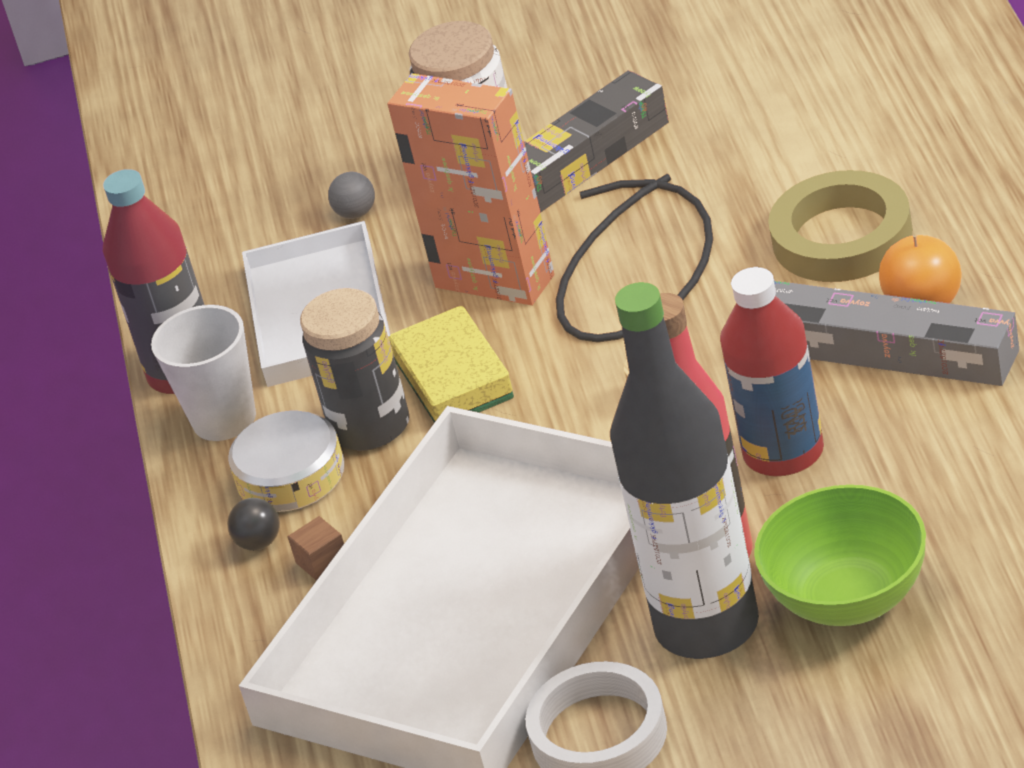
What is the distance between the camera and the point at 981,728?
2.262 meters

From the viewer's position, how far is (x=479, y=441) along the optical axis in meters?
2.560

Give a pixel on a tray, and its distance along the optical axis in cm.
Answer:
(454,599), 245.0 cm

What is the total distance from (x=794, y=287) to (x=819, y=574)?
0.940 feet

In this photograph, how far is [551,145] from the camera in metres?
2.789

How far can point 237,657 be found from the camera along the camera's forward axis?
96.52 inches

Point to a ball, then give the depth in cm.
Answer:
(253, 524), 250.9 cm

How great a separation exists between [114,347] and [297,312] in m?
1.329

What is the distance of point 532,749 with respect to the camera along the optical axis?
2318 mm

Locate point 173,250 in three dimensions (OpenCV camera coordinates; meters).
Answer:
(-0.264, -0.104, 2.621)

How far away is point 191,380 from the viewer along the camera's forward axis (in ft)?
8.502

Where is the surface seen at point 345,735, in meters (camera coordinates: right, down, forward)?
(-0.116, 0.246, 2.345)

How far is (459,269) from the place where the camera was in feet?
8.886

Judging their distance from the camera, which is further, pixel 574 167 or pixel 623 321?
pixel 574 167

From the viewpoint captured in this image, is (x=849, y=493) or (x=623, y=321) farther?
(x=849, y=493)

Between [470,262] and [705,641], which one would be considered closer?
[705,641]

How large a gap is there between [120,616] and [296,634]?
50.66 inches

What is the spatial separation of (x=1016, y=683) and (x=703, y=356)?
0.439 m

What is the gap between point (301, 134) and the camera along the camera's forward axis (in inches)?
115.71
